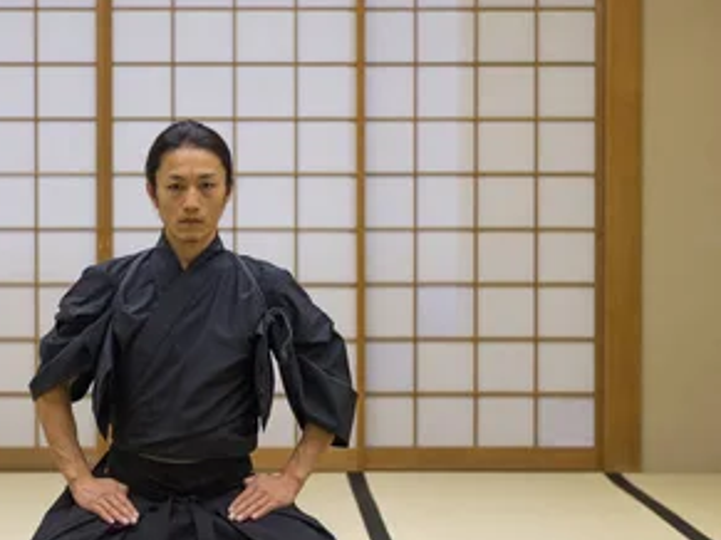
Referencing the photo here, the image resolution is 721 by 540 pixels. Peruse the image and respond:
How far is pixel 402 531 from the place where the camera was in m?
4.39

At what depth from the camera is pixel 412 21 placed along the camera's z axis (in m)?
5.45

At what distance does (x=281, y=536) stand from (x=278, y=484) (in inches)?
4.7

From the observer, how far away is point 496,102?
5.50 m

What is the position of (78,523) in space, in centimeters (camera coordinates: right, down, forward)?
(-61, 55, 329)

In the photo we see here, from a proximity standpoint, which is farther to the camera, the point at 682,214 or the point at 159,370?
the point at 682,214

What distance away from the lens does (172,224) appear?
3342 millimetres

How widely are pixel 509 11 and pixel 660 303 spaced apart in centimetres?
115

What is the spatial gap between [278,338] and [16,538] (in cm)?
125

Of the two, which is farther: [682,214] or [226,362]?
[682,214]

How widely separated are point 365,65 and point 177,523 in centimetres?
249

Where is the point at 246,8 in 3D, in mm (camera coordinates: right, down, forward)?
(-402, -925, 5400)

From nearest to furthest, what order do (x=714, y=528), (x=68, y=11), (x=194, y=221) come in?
(x=194, y=221)
(x=714, y=528)
(x=68, y=11)

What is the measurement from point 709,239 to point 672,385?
0.53m

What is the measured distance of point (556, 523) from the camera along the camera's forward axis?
4.55m

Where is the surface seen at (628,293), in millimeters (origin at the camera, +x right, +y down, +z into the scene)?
(926, 81, 5456)

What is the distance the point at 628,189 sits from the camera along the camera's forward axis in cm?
544

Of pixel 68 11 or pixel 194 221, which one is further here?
pixel 68 11

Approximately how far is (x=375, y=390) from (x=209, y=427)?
7.26 feet

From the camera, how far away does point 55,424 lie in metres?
3.36

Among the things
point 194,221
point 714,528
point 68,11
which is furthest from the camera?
point 68,11

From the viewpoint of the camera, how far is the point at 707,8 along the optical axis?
5457 mm

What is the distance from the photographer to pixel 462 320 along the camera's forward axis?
18.1 feet
